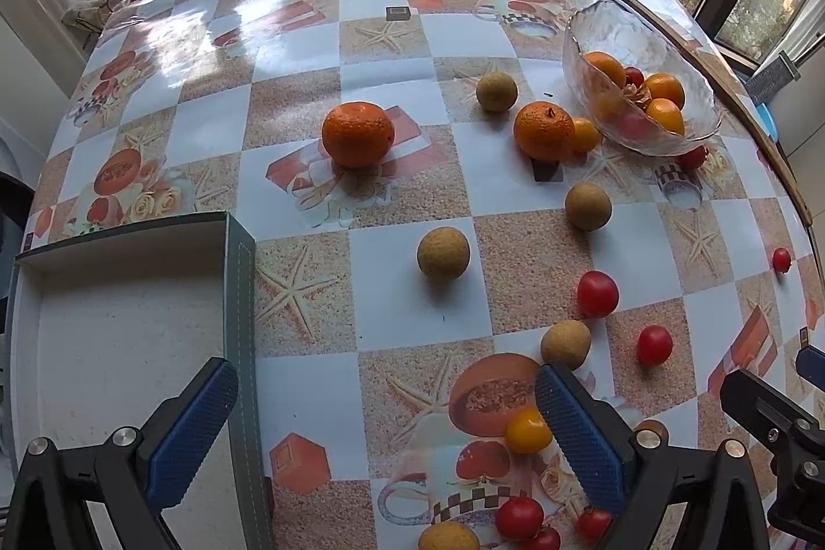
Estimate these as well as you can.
Before I pick it up, is the small orange fruit at column 356, row 130 wider than 2 cm?
(A) Yes
(B) No
A
How far from the small orange fruit at column 356, row 130 is the red tomato at column 520, row 517?
(A) 12.9 cm
(B) 20.1 cm
B
